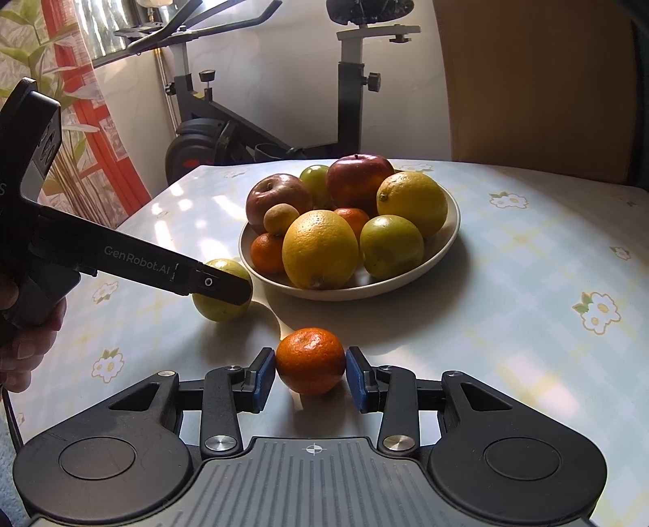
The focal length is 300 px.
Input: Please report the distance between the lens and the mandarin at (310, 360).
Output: Close to 12.5 centimeters.
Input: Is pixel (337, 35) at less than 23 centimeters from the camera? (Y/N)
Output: N
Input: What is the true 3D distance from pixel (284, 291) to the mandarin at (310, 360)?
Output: Looks like 9.8 centimeters.
